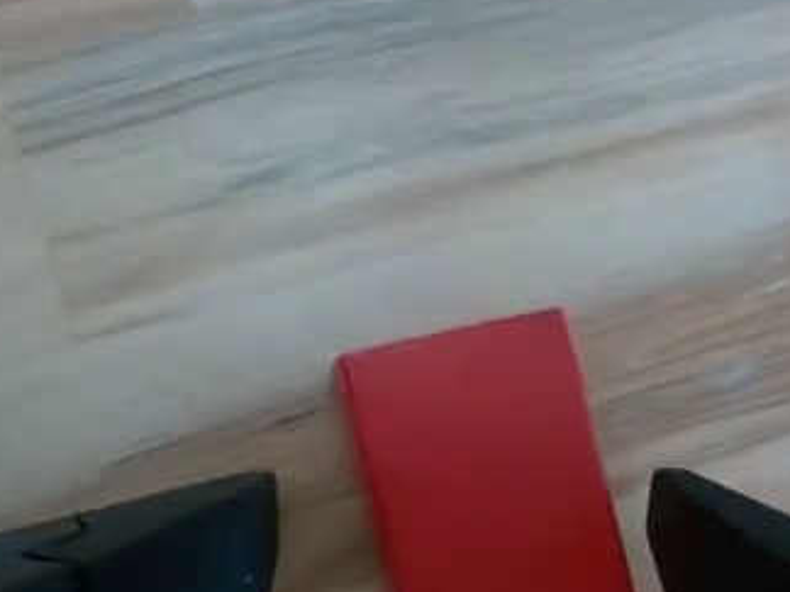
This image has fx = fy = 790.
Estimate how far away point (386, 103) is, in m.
0.115
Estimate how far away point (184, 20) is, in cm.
11.3
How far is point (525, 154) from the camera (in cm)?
11.8
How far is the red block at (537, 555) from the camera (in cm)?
10.3
